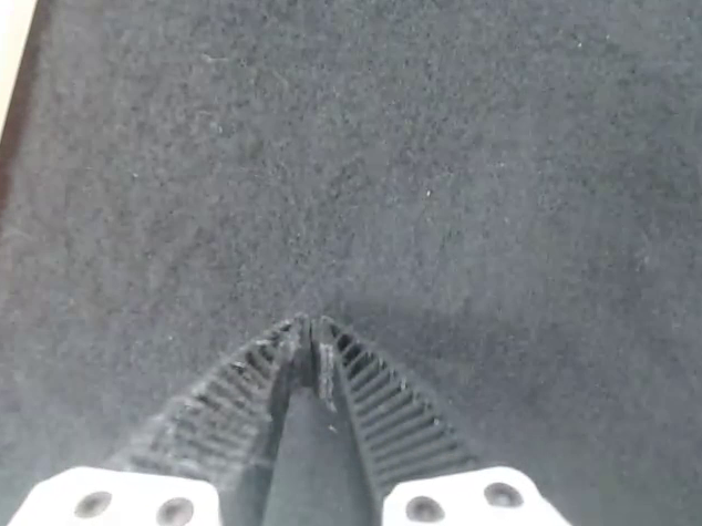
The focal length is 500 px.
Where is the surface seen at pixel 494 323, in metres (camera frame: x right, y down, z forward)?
(0.039, 0.017, 0.139)

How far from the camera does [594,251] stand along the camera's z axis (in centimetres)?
14.2

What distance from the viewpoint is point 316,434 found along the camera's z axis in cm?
13.3

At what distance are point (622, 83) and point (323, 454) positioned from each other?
13.3cm

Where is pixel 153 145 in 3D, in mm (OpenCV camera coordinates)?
(-53, -31, 134)

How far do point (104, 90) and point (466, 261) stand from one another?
4.27 inches

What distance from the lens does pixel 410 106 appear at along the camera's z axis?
139mm

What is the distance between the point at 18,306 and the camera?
0.129 m

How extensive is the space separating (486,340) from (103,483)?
0.099 meters

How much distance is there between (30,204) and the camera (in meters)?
0.131

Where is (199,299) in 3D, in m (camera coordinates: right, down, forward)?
(-0.040, 0.010, 0.134)

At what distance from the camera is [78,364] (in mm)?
130

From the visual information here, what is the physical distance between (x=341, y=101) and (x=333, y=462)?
97 mm

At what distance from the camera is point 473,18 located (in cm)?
14.3

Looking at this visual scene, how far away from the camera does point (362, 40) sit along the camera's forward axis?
140mm

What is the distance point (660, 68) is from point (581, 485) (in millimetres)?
120

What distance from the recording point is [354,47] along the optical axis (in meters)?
0.139

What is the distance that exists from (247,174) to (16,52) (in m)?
0.068
